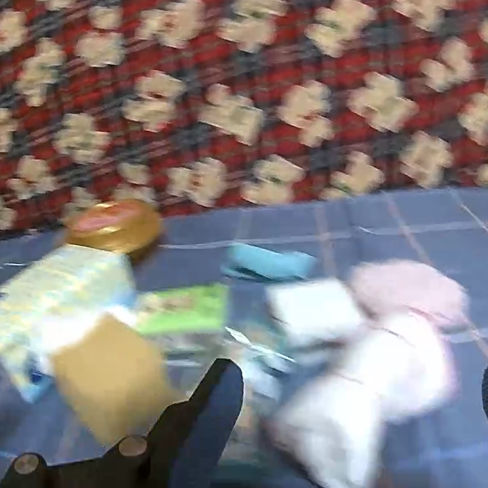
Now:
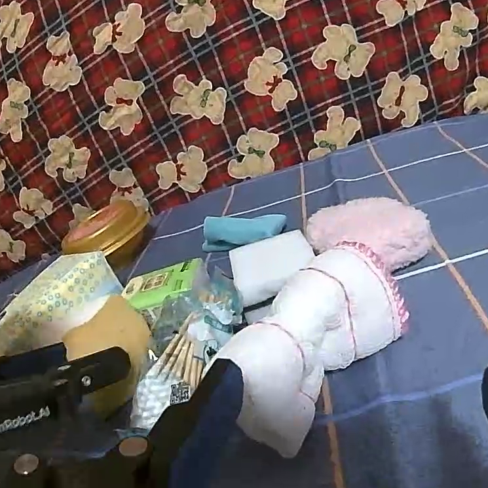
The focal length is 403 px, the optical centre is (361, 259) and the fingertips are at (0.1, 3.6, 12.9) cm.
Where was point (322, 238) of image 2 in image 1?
[371, 295]
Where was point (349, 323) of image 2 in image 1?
[413, 384]
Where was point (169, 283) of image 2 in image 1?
[196, 308]
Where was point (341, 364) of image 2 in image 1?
[400, 419]
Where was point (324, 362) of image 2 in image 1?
[388, 416]
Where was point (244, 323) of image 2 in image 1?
[299, 370]
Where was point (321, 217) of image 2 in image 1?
[365, 272]
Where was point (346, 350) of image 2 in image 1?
[405, 406]
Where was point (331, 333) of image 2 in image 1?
[397, 391]
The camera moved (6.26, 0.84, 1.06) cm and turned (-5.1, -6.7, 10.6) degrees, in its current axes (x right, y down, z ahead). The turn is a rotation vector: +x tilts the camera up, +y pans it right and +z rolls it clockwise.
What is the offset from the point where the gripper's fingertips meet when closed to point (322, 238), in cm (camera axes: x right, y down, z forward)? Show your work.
Match in image 1: (371, 295)
Lens distortion: small
Without the rotation = (371, 295) rotated by (5.1, 6.7, -10.6) degrees = (421, 253)
Parallax in x = 421 − 322 = 99 px
Pixels from centre = 421 − 361 = 60 px
Depth = (focal length × move right − pixels from centre × move ahead) ÷ parallax = (403 × 6.26 − 60 × 1.06) ÷ 99 = (2522.78 − 63.6) ÷ 99 = 2459.18 ÷ 99 = 24.8 cm
Right of the camera = (x − centre x) × depth ÷ focal length = (322 − 361) × 24.8 ÷ 403 = -2.4 cm
Down from the camera = (y − centre y) × depth ÷ focal length = (238 − 259) × 24.8 ÷ 403 = -1.3 cm
Offset = (right, down, depth) − fingertips = (-2.4, -1.3, 24.8) − (0.1, 3.6, 12.9) = (-2.5, -4.9, 11.9) cm
Between the fingers? no
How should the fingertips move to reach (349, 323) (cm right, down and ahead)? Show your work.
Match in image 1: (413, 384)
Lens distortion: small
Without the rotation = (413, 384) rotated by (5.1, 6.7, -10.6) degrees = (479, 332)
Parallax in x = 479 − 349 = 130 px
Pixels from centre = 479 − 361 = 118 px
Depth = (focal length × move right − pixels from centre × move ahead) ÷ parallax = (403 × 6.26 − 118 × 1.06) ÷ 130 = (2522.78 − 125.08) ÷ 130 = 2397.7 ÷ 130 = 18.4 cm
Right of the camera = (x − centre x) × depth ÷ focal length = (349 − 361) × 18.4 ÷ 403 = -0.5 cm
Down from the camera = (y − centre y) × depth ÷ focal length = (323 − 259) × 18.4 ÷ 403 = 2.9 cm
Offset = (right, down, depth) − fingertips = (-0.5, 2.9, 18.4) − (0.1, 3.6, 12.9) = (-0.6, -0.7, 5.5) cm
Between the fingers? no
